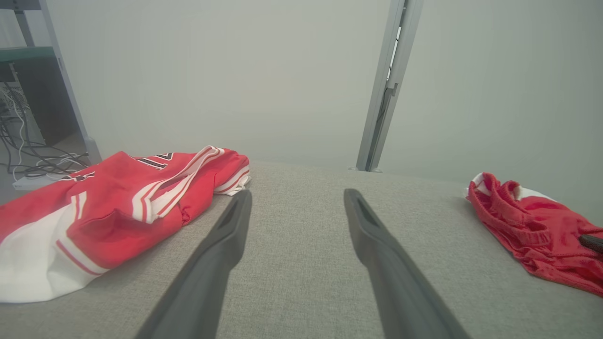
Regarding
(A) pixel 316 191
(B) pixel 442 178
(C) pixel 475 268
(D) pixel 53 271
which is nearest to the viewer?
(D) pixel 53 271

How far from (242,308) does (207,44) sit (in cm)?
65.7

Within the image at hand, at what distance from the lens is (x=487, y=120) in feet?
2.066

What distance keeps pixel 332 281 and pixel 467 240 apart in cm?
19.0

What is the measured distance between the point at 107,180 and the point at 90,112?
2.432 feet

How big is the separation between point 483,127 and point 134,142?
1.090m

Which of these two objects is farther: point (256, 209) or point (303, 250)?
point (256, 209)

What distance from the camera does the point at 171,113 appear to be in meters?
0.709

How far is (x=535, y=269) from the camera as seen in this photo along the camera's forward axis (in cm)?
23.3

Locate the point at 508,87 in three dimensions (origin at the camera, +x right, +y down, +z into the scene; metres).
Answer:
(0.543, -0.245, 0.584)

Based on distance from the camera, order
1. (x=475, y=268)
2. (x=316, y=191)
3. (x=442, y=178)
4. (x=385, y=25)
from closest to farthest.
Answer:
(x=475, y=268), (x=316, y=191), (x=385, y=25), (x=442, y=178)

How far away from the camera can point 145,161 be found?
0.360m

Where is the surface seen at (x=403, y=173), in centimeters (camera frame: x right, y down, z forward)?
(32.3, -2.4, 73.6)

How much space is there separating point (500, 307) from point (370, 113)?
541 mm

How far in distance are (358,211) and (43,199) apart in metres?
0.371

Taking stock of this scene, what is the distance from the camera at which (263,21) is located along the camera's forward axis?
0.568 meters

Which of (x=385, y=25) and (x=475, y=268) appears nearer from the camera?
(x=475, y=268)

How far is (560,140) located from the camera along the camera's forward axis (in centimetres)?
62.8

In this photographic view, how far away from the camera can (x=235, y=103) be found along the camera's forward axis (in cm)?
67.5

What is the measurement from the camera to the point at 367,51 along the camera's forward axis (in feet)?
1.901

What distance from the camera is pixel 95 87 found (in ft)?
2.258

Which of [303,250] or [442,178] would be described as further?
[442,178]

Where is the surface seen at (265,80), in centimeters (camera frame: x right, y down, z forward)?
(-9.8, -27.6, 63.6)
